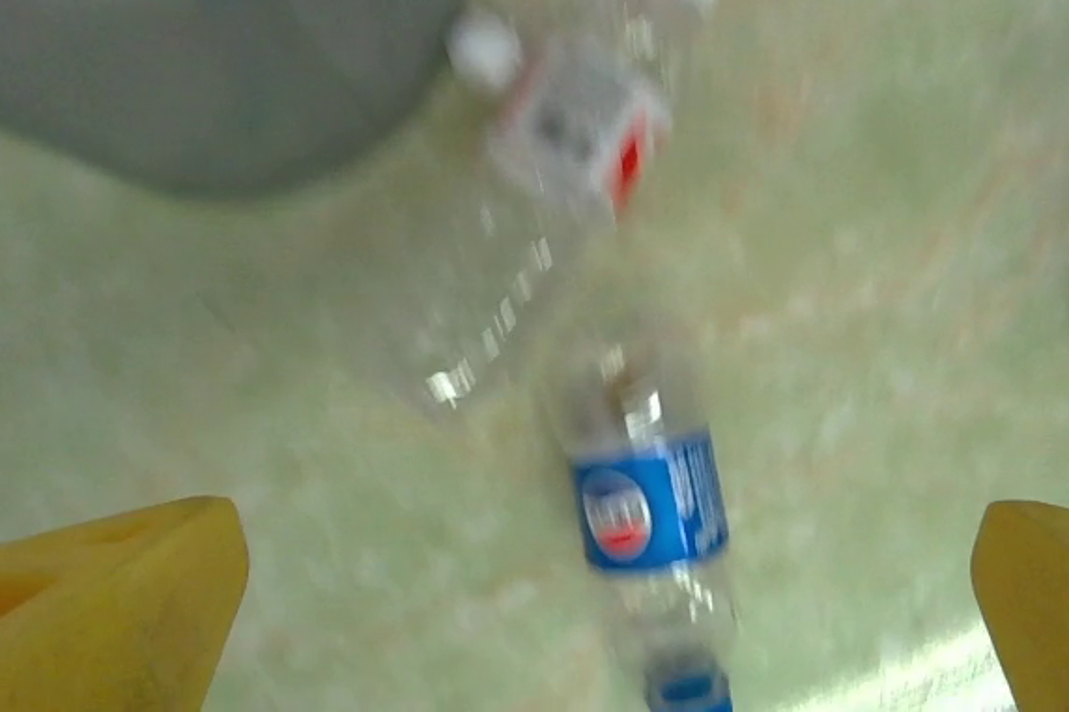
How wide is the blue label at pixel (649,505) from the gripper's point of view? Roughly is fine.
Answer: 5 cm.
